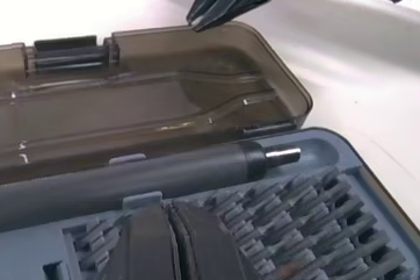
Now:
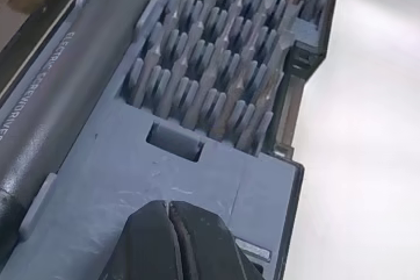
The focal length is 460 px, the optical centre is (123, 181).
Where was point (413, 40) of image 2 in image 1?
out of view
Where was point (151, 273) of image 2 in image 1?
on the gripper
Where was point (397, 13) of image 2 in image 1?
out of view
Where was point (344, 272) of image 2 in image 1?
out of view
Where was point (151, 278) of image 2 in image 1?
on the gripper
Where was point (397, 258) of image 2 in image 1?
out of view
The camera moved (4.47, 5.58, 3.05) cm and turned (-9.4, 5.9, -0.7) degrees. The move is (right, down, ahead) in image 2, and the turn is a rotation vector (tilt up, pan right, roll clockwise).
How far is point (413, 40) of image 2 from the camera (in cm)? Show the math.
Match in image 1: out of view, so can't triangulate
Depth ≈ 17.6 cm
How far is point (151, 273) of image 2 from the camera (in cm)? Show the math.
Match in image 1: it moves with the camera, so can't triangulate
Depth ≈ 6.7 cm
